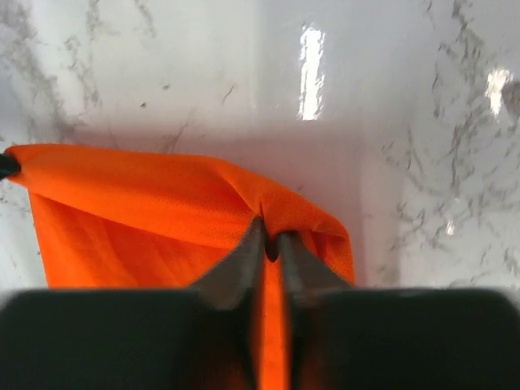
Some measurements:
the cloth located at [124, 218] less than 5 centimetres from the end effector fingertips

No

